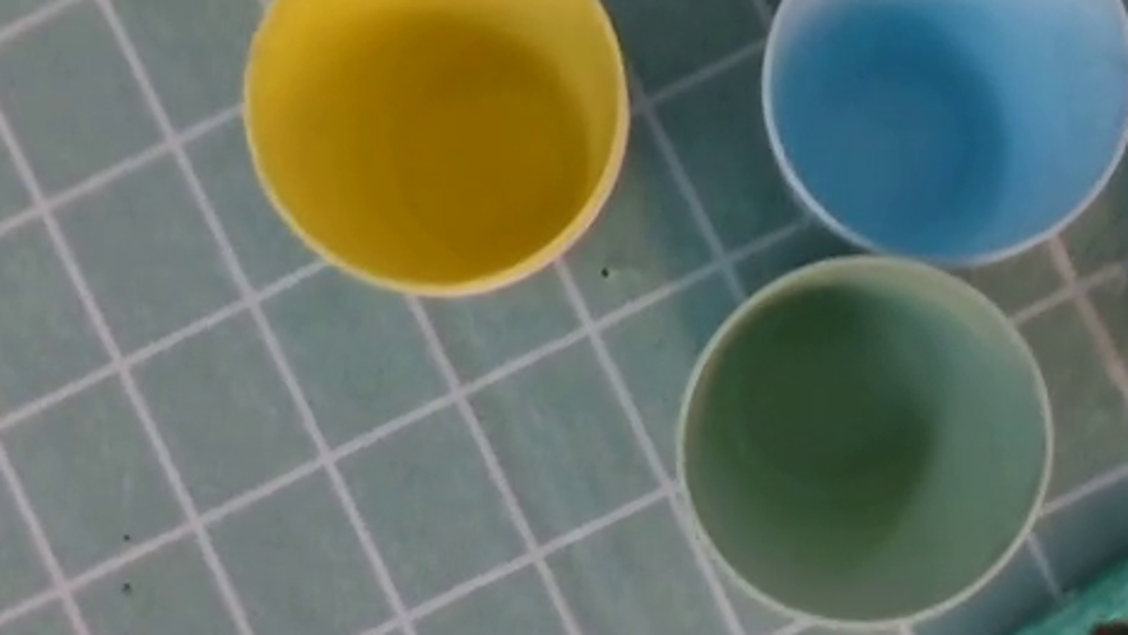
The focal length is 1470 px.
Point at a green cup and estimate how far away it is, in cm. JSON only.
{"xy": [865, 433], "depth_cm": 37.5}
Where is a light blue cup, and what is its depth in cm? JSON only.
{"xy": [953, 74], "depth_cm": 37.3}
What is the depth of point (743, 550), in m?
0.343
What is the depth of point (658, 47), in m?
0.387
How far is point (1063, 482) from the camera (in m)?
0.381
